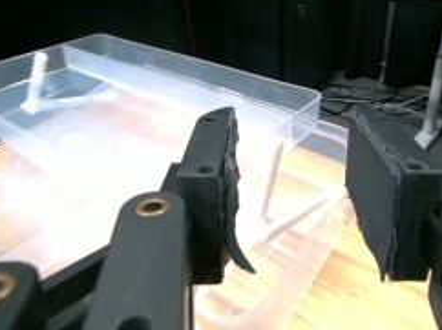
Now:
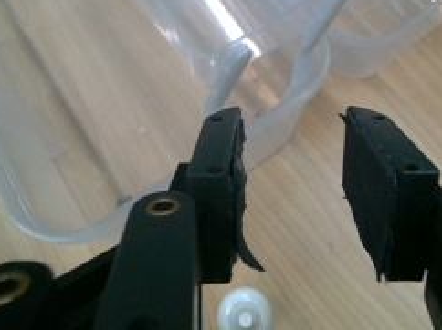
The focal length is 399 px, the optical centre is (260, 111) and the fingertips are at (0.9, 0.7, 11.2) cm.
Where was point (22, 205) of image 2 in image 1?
out of view
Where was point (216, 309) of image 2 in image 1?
out of view
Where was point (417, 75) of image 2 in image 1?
[326, 324]
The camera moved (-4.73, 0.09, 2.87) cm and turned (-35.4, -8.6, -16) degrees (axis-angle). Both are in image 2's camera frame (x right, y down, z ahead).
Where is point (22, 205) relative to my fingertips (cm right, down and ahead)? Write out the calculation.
Same point in image 1: out of view, so can't triangulate
Depth by eye ≈ 19.3 cm
Right of the camera = (x - centre x) · depth / focal length = (22 - 260) · 19.3 / 399 = -11.5 cm
Down from the camera = (y - centre y) · depth / focal length = (205 - 111) · 19.3 / 399 = 4.5 cm
From the fingertips = (right, down, depth) - fingertips = (-11.5, 4.5, 19.3) - (0.9, 0.7, 11.2) = (-12.4, 3.8, 8.1) cm
Between the fingers? no
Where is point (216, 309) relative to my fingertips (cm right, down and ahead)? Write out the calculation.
Same point in image 1: out of view, so can't triangulate
Depth by eye ≈ 25.9 cm
Right of the camera ≈ -2.9 cm
Down from the camera ≈ 13.0 cm
From the fingertips = (right, down, depth) - fingertips = (-2.9, 13.0, 25.9) - (0.9, 0.7, 11.2) = (-3.8, 12.3, 14.7) cm
Between the fingers? no
